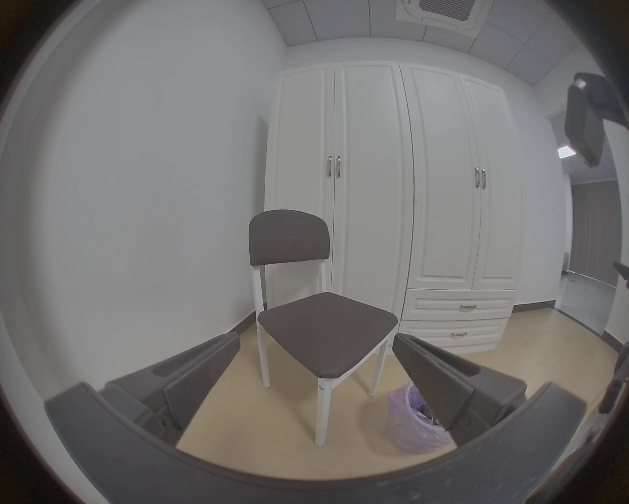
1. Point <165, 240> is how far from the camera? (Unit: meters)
It's 0.562 m away.
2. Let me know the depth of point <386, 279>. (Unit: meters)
Roughly 0.827 m from the viewpoint.
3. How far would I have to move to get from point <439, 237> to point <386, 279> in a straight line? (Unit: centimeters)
Around 34.9 cm, point to point.
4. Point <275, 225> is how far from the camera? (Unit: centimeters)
The camera is 60.8 cm from point <275, 225>.
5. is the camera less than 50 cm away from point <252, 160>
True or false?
False
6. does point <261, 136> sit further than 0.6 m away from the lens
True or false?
True
